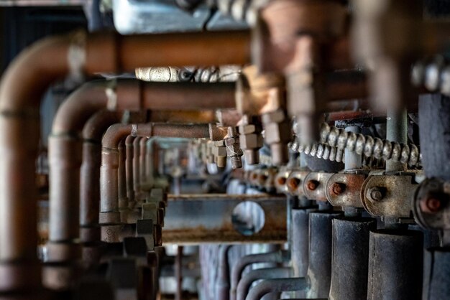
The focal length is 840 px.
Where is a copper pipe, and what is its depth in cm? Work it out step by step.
Location: (93, 173)
Edge pixels: (85, 240), (98, 111)
Apparent size = √((98 - 85)² + (240 - 111)²) = 130 px
True size ≈ 19.9 cm
Depth = focal length · true size / apparent size = 840 · 19.9 / 130 = 128.6 cm
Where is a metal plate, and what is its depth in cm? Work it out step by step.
Location: (218, 219)
Edge pixels: (165, 219), (286, 218)
Apparent size = √((286 - 165)² + (219 - 218)²) = 121 px
True size ≈ 33.6 cm
Depth = focal length · true size / apparent size = 840 · 33.6 / 121 = 233.3 cm
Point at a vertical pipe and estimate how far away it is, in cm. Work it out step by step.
Location: (300, 243)
Edge pixels: (299, 297), (300, 208)
Apparent size = √((300 - 299)² + (297 - 208)²) = 89 px
True size ≈ 20.7 cm
Depth = focal length · true size / apparent size = 840 · 20.7 / 89 = 195.4 cm
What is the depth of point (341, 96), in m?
1.181
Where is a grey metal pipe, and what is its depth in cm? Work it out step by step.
Location: (320, 252)
Edge pixels: (318, 297), (323, 211)
Apparent size = √((323 - 318)² + (297 - 211)²) = 86 px
True size ≈ 17.7 cm
Depth = focal length · true size / apparent size = 840 · 17.7 / 86 = 172.9 cm
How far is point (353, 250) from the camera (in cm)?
149.0
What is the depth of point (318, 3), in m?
1.099
